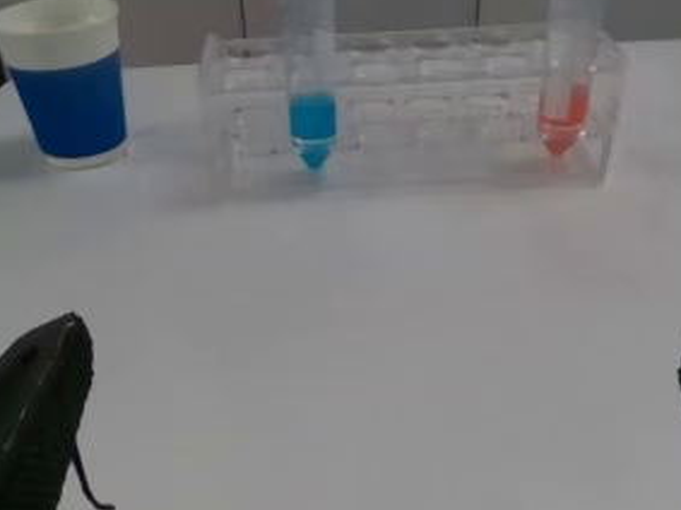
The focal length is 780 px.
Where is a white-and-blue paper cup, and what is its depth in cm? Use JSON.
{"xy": [56, 30], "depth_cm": 45.0}
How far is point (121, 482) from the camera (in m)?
0.303
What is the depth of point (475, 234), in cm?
42.7
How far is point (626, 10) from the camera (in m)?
1.128
